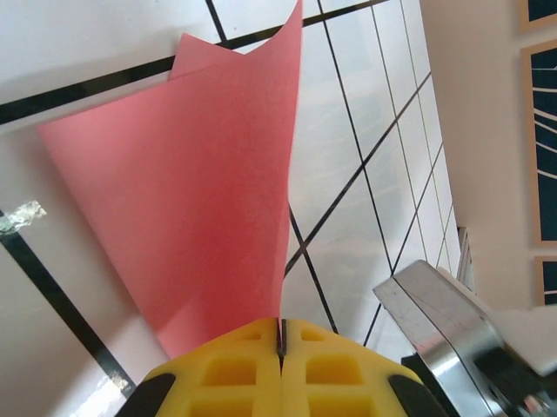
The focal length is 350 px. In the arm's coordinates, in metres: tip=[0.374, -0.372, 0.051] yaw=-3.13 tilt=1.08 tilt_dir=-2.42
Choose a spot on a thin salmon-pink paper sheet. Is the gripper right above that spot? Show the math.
Thin salmon-pink paper sheet: at (192, 200)
Where the gripper would land: (199, 323)
Error right in the picture ≈ -0.009 m
Error up in the picture ≈ 0.039 m
Picture right, in the arm's axes = (cos(yaw), sin(yaw)) = (cos(-3.13), sin(-3.13)) = (-1.000, -0.012)
Picture up, in the arm's axes = (-sin(yaw), cos(yaw)) = (0.012, -1.000)
Move = error right * picture right + error up * picture up = -0.009 * (-1.000, -0.012) + 0.039 * (0.012, -1.000) = (0.009, -0.039) m
New position = tip + move = (0.374, -0.372) + (0.009, -0.039) = (0.383, -0.411) m
Distance to move = sqrt(0.009^2 + (-0.039)^2) = 0.040 m
Lined up (within 0.02 m)? 0.040 >= 0.02, so no
